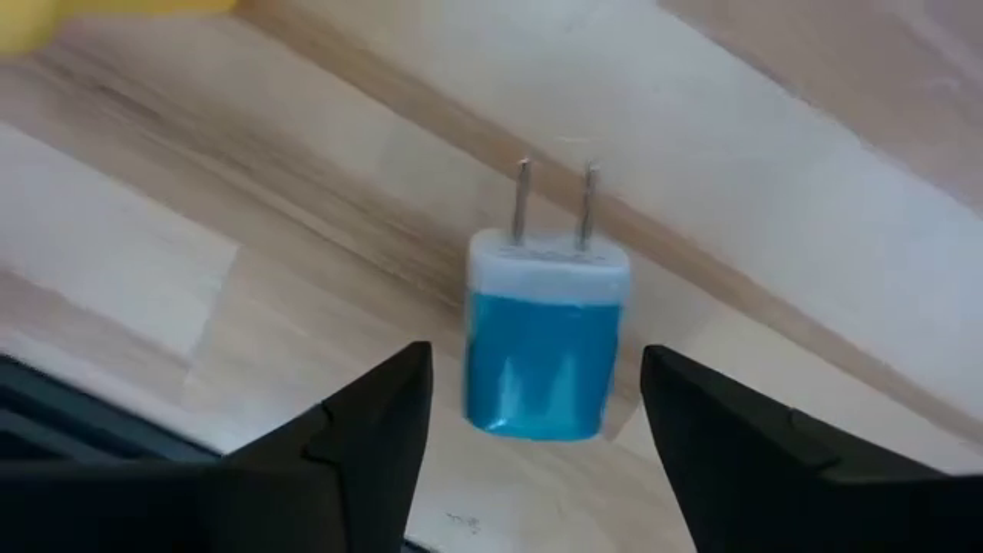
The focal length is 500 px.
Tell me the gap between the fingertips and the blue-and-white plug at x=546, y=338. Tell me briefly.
From the end effector fingertips to the blue-and-white plug at x=546, y=338 it is 1.8 centimeters.
